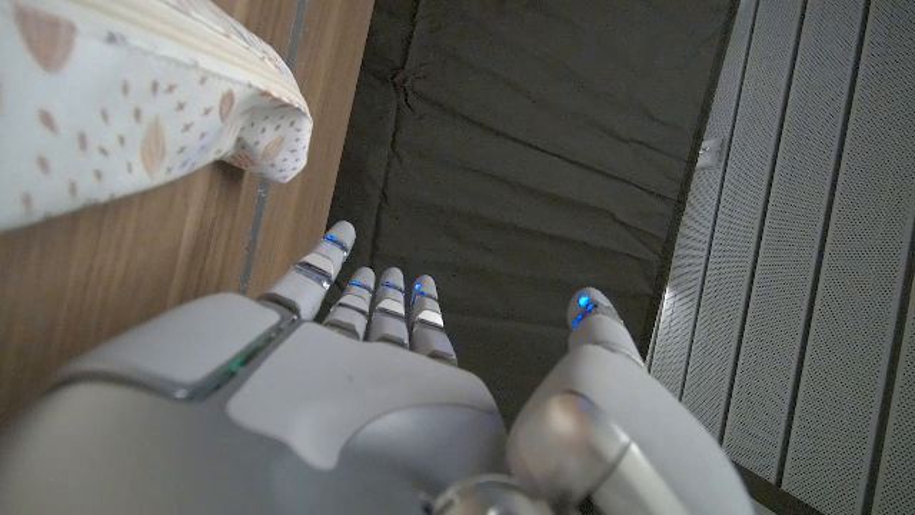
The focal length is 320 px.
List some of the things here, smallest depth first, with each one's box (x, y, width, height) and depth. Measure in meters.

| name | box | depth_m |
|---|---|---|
| black fabric sheet | [330, 0, 402, 421] | 0.708 |
| perforated metal panel | [723, 0, 142, 482] | 1.178 |
| perforated metal panel | [682, 0, 121, 438] | 1.353 |
| perforated metal panel | [651, 0, 105, 398] | 1.535 |

